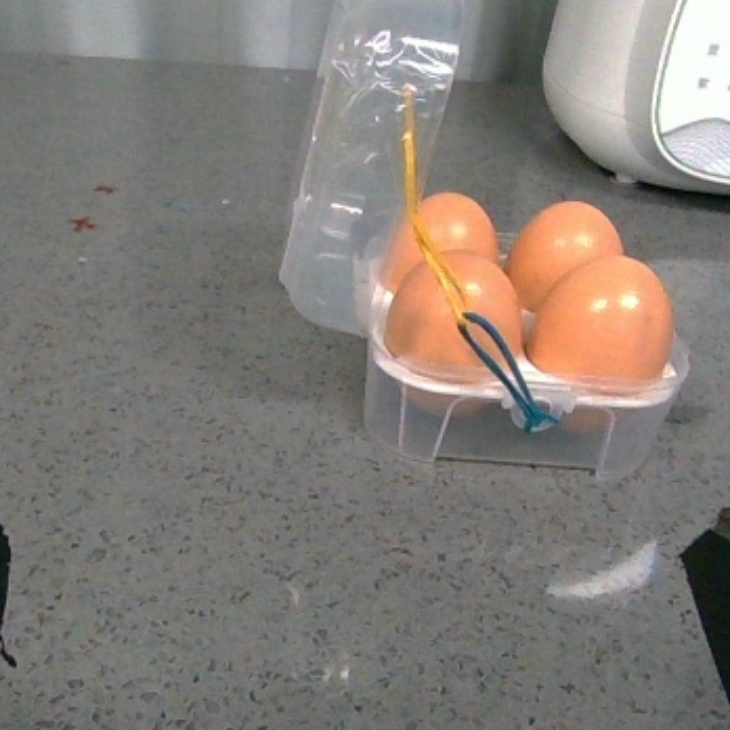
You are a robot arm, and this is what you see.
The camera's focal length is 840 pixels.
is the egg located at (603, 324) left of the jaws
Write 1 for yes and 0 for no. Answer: 0
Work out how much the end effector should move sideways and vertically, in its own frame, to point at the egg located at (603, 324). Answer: 90 millimetres to the right, then 45 millimetres down
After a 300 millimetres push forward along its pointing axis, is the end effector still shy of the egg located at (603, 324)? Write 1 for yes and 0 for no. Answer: 0
